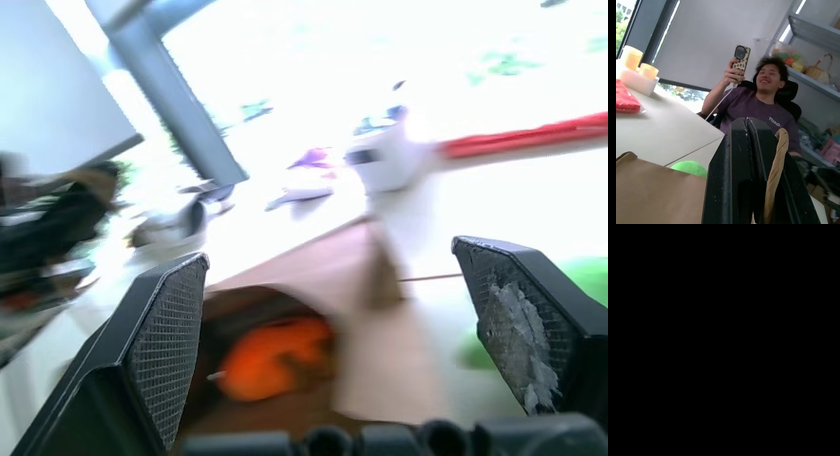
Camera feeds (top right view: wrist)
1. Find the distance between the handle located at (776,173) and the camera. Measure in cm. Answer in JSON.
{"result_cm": 5.8}
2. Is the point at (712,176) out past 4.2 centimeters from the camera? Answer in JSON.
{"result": true}
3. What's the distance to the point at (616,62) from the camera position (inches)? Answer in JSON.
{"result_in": 23.4}
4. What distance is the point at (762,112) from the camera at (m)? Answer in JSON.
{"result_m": 1.050}
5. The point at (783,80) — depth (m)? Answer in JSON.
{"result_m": 1.063}
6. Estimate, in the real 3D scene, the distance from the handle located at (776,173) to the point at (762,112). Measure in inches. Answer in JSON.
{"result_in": 39.7}
